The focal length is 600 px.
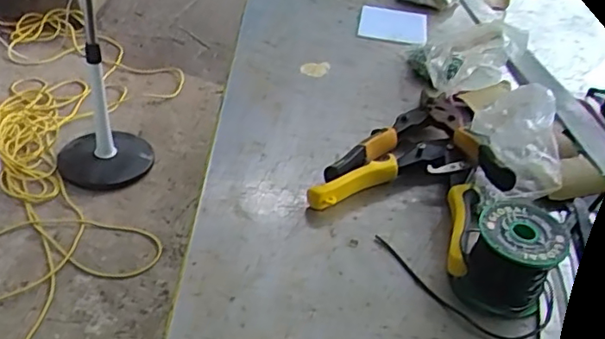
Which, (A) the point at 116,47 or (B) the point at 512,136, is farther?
(A) the point at 116,47

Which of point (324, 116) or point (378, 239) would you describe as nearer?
point (378, 239)

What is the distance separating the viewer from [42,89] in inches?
82.02

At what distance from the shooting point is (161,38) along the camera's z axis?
98.71 inches

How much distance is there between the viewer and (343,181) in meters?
0.578

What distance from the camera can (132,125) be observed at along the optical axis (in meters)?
1.959

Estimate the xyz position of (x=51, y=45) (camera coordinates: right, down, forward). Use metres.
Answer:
(-0.983, -0.486, 2.343)

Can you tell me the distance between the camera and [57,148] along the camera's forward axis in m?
1.926

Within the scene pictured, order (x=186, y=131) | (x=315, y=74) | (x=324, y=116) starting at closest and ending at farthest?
1. (x=324, y=116)
2. (x=315, y=74)
3. (x=186, y=131)

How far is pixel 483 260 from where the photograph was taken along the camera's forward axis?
1.644 feet

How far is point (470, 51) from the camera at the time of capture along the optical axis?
76.8 centimetres

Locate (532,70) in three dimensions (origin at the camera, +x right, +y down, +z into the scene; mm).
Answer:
(306, -132, 796)

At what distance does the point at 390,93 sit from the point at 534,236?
331 mm

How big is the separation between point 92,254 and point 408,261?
1.174 meters

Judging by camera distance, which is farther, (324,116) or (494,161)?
(324,116)

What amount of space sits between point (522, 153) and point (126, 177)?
4.609ft

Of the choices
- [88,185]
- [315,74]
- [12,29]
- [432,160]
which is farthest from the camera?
[12,29]

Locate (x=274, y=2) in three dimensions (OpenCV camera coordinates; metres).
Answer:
(-0.047, -0.278, 0.995)

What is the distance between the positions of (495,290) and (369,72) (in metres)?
0.397

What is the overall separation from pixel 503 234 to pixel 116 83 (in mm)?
1902

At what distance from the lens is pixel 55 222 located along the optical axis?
5.197 feet

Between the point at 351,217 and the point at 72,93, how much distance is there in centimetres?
172.4

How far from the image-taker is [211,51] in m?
2.384
